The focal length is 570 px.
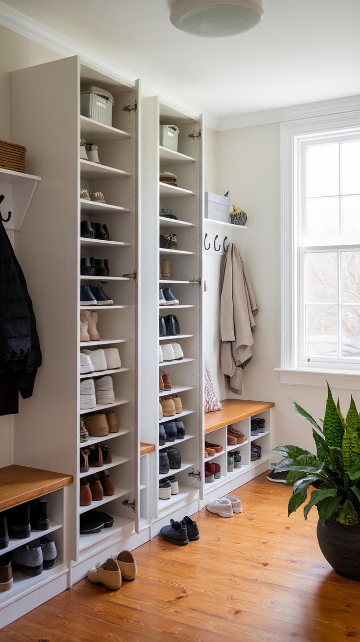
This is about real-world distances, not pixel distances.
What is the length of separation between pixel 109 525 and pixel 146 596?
48cm

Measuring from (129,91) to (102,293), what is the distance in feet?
3.61

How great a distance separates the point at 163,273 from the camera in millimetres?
3465

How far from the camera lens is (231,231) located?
4.75 m

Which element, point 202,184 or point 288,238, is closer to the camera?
point 202,184

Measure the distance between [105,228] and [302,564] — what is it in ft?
6.64

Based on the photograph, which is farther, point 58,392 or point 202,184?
point 202,184

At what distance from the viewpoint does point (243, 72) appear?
12.0 feet

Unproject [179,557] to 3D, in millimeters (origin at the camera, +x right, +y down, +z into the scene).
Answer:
(-4, 1251, 3002)

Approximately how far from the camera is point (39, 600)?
8.09 ft

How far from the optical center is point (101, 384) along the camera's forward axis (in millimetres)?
2932

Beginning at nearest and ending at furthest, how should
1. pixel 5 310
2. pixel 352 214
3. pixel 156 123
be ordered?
pixel 5 310 → pixel 156 123 → pixel 352 214

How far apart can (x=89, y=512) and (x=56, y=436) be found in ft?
1.90

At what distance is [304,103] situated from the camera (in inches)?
172

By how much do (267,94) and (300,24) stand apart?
3.81ft

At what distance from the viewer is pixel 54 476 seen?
2609mm

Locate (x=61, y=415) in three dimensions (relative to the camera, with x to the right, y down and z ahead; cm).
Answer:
(-55, 44, 266)

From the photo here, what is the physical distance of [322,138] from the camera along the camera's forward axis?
4430 millimetres

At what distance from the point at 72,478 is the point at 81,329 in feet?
2.35

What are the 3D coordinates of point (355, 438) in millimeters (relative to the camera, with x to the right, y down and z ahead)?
(832, 557, 2686)

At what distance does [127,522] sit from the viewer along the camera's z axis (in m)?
3.04

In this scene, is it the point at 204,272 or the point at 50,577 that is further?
the point at 204,272

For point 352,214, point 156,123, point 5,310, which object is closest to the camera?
point 5,310
